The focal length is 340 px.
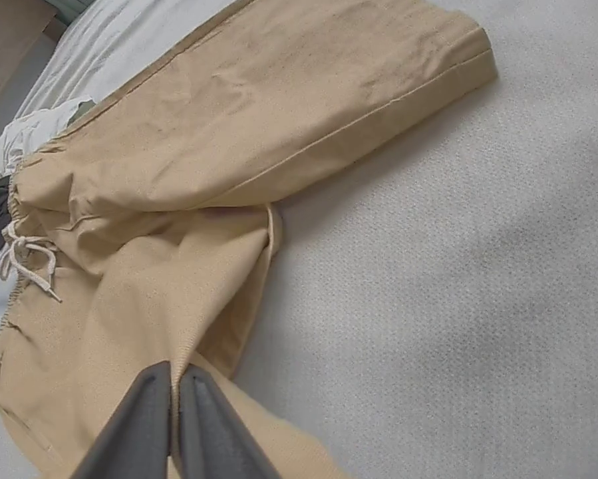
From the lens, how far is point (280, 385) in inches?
6.26

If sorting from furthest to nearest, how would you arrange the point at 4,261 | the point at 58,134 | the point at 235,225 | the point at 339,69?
1. the point at 58,134
2. the point at 4,261
3. the point at 339,69
4. the point at 235,225

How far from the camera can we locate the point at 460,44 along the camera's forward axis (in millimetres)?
148

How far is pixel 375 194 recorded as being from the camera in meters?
0.173

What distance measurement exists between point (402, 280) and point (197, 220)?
0.350ft

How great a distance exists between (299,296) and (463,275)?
0.242 ft

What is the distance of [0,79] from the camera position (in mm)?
737

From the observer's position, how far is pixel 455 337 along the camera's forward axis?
134 mm

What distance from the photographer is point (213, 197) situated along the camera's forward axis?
0.544 feet

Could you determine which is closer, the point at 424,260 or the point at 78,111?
the point at 424,260

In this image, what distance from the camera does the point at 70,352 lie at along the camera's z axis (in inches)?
9.10

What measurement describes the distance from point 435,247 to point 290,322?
0.073 meters

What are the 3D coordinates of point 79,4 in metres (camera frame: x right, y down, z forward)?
(-0.768, -0.887, 0.923)

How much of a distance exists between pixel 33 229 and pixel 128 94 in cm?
19.9

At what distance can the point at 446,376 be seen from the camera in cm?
13.1

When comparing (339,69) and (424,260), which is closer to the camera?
(424,260)

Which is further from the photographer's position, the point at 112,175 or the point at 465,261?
the point at 112,175

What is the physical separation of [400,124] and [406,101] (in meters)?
0.011

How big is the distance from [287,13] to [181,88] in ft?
0.408

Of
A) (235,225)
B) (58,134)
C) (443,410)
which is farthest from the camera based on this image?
(58,134)

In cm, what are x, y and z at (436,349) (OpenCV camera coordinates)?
(5.4, 4.2, 13.6)

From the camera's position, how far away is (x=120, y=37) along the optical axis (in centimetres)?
48.4

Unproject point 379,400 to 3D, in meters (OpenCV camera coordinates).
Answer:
(0.034, 0.063, 0.139)
